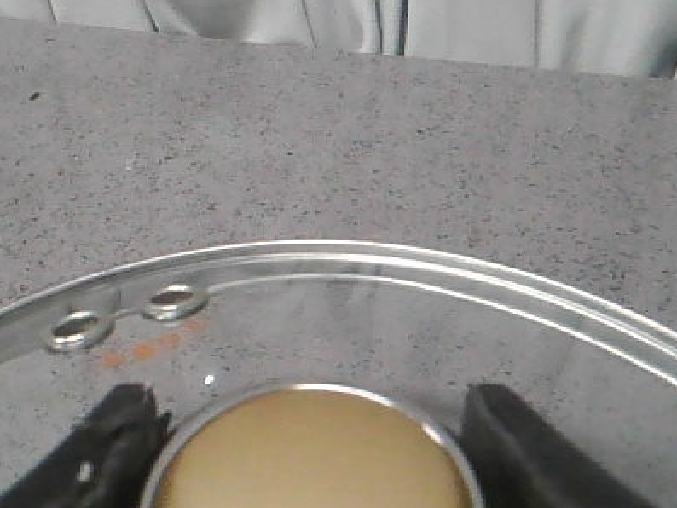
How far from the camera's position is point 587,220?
39.1 centimetres

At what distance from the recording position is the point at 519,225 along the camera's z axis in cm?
38.8

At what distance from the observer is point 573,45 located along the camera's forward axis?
0.497m

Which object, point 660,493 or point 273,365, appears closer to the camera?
point 660,493

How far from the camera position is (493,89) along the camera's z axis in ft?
1.568

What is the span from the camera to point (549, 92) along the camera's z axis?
0.475 meters

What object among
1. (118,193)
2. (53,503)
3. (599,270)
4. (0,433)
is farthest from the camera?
(118,193)

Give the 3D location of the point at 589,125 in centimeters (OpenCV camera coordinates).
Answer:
(13.2, -6.8, 45.1)

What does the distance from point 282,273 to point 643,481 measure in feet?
0.438

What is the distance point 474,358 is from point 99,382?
0.141 m

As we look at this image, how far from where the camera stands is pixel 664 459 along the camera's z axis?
0.282 metres

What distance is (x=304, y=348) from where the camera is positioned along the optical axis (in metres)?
0.319

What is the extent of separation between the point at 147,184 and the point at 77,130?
6.7 centimetres

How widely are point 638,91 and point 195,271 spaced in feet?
1.056

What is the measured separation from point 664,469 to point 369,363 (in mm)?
104

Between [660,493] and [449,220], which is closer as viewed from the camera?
[660,493]

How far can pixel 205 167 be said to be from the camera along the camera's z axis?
422 mm

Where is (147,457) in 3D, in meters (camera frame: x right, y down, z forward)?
(-0.023, 0.025, 0.102)

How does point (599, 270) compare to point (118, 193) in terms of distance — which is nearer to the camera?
point (599, 270)

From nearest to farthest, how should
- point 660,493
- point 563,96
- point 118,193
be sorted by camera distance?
point 660,493
point 118,193
point 563,96

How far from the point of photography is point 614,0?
1.553 ft

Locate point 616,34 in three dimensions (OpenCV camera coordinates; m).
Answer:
(0.157, -0.124, 0.483)

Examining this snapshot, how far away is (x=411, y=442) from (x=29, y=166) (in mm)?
367
